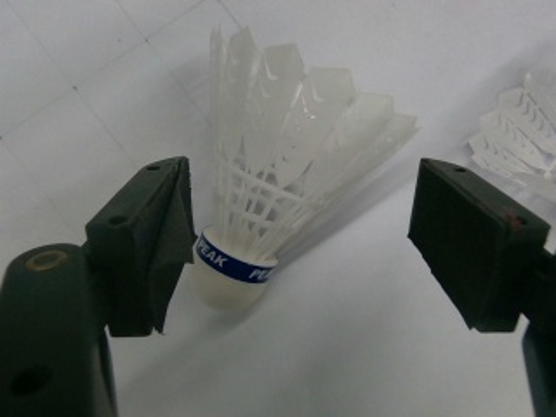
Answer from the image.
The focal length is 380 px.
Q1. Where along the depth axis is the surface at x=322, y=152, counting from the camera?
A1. Approximately 94 mm.

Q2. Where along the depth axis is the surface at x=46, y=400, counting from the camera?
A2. Approximately 47 mm.

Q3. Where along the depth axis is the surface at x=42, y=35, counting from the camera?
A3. Approximately 131 mm.

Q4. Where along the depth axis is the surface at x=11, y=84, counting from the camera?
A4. Approximately 130 mm.

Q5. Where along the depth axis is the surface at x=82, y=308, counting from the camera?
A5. Approximately 61 mm.

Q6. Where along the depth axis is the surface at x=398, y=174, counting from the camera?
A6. Approximately 144 mm.

